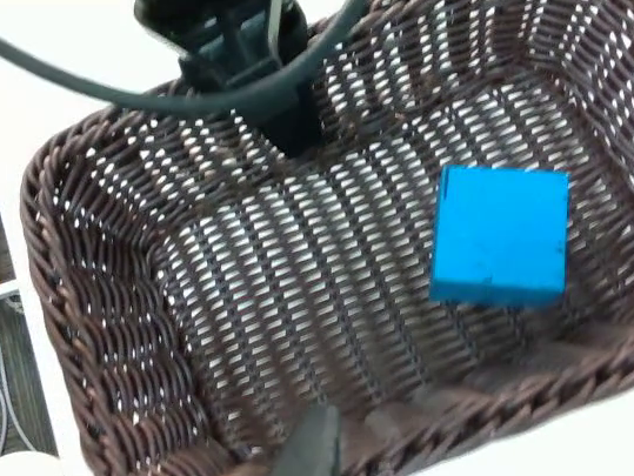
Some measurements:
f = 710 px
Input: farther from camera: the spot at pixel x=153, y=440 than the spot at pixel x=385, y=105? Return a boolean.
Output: False
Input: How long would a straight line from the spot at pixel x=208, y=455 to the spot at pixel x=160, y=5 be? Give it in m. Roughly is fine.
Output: 0.21 metres.
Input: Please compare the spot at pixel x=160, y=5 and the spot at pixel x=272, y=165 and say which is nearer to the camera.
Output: The spot at pixel x=160, y=5.
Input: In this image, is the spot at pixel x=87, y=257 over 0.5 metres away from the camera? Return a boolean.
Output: False
